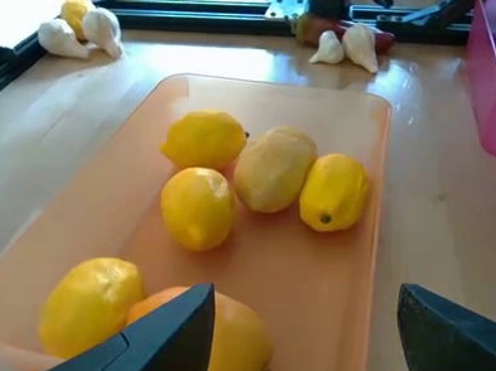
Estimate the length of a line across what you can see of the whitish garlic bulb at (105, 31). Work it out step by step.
Real size ~ 4.2 cm
Endpoints: (94, 43), (118, 20)
Apparent size = sqrt((118 - 94)**2 + (43 - 20)**2) = 33 px
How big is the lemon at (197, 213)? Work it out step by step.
Real size ~ 5.7 cm
Endpoints: (197, 168), (197, 250)
Apparent size = 250 - 168 = 82 px
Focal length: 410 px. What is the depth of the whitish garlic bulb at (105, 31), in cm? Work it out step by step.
Depth = focal length * real size / apparent size = 410 * 4.2 / 33 = 52.2 cm
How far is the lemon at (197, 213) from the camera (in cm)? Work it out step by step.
Depth = focal length * real size / apparent size = 410 * 5.7 / 82 = 28.5 cm
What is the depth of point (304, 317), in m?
0.253
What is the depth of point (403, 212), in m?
0.318
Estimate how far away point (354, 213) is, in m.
0.278
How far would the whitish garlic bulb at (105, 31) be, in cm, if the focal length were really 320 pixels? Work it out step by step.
Depth = focal length * real size / apparent size = 320 * 4.2 / 33 = 40.7 cm
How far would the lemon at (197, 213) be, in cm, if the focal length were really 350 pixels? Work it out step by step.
Depth = focal length * real size / apparent size = 350 * 5.7 / 82 = 24.3 cm
